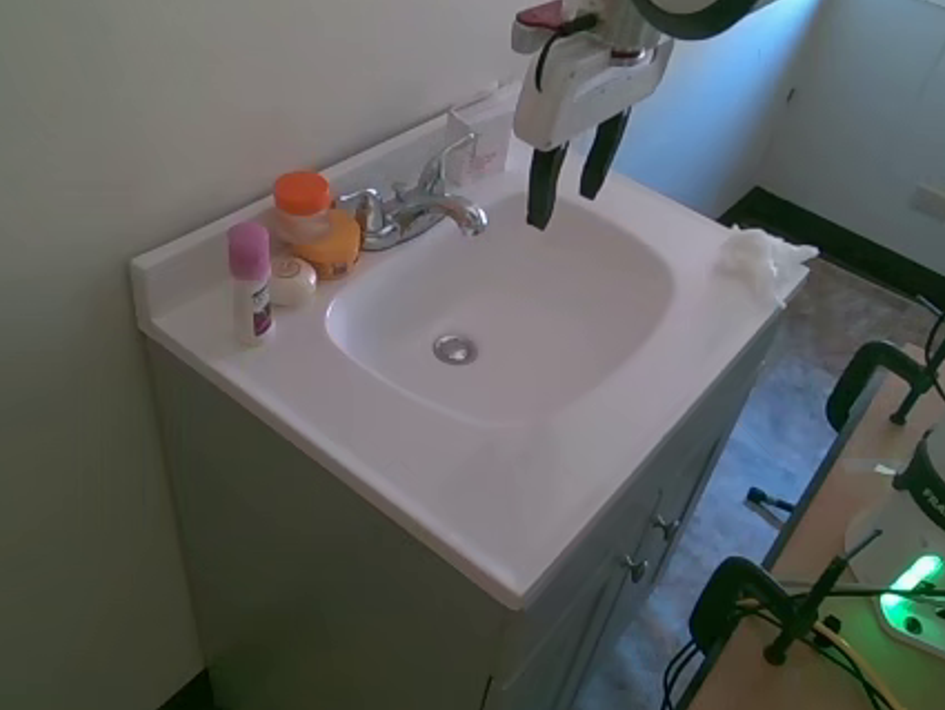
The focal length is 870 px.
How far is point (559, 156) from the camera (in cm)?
74.4
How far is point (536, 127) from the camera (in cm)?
69.2
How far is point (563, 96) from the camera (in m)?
0.678
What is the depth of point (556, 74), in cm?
66.7
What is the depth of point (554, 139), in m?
0.704
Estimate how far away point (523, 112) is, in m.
0.693
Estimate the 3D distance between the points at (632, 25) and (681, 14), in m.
0.124
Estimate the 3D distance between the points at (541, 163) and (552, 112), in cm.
8.0
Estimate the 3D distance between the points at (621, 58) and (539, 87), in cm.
8.4
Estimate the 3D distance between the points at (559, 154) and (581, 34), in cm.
10.2
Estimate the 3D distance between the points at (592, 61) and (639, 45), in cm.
4.1
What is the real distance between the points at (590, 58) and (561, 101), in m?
0.041
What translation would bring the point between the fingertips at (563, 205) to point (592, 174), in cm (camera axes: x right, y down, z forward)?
2.9, -3.2, 1.3
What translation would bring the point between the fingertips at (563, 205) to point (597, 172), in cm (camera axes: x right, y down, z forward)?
3.3, -3.4, 0.9
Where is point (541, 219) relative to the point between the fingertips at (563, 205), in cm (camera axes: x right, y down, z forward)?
-2.4, 1.9, -3.9
